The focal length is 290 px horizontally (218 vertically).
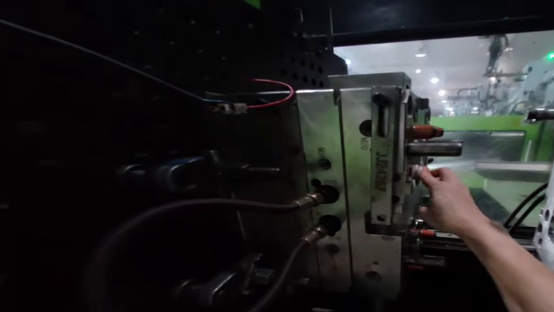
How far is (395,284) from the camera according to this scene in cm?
31.7

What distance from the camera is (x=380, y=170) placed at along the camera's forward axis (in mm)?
297

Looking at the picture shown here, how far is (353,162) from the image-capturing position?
12.84 inches

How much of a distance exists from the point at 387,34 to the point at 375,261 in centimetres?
100.2

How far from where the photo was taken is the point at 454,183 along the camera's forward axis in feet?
1.039

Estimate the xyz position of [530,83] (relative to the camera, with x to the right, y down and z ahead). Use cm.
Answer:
(248.7, -106.1, 259.2)

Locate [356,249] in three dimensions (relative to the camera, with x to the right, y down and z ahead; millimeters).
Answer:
(94, 156, 345)

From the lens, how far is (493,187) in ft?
4.139

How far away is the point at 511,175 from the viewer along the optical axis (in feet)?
3.164

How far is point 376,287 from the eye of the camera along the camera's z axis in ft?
1.125

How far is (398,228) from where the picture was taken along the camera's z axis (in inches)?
13.06

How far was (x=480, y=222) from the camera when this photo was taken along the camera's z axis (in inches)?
10.06

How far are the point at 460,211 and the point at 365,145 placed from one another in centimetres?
14.6

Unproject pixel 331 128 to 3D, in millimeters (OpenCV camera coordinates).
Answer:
(58, -41, 336)
